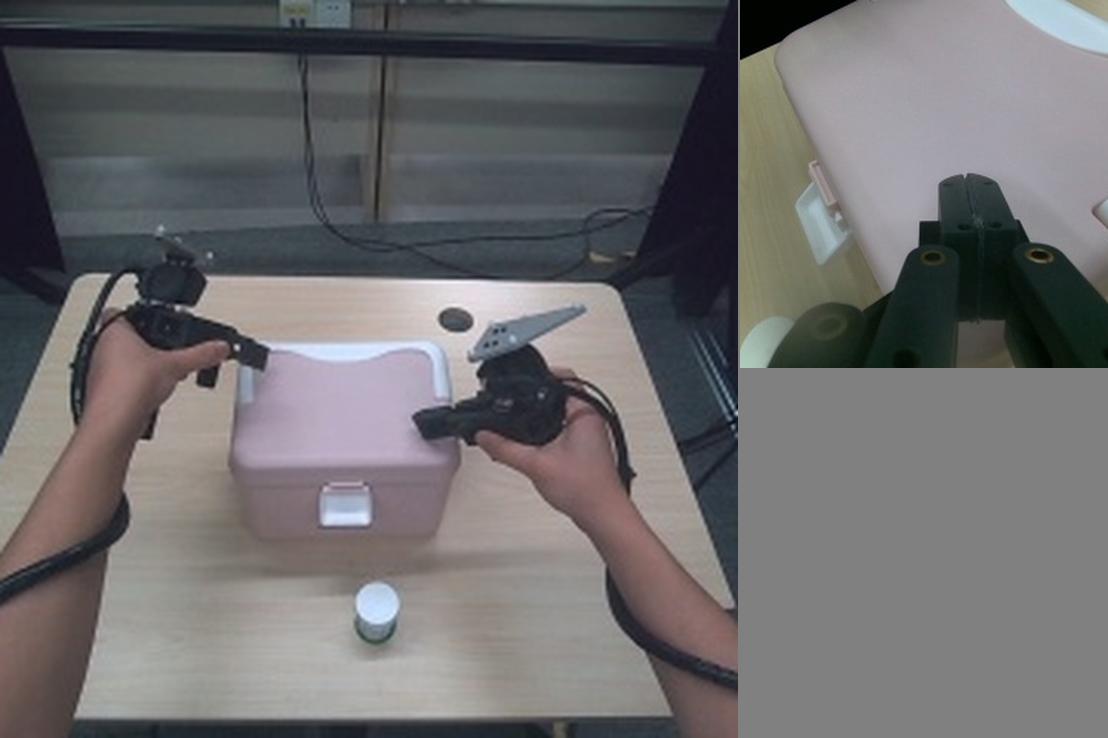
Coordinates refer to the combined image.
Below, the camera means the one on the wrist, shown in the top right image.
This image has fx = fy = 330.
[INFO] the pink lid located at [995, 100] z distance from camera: 15.9 cm
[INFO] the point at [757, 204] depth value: 33.4 cm
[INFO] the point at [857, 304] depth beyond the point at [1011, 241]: 18.2 cm
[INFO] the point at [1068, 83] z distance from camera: 14.6 cm
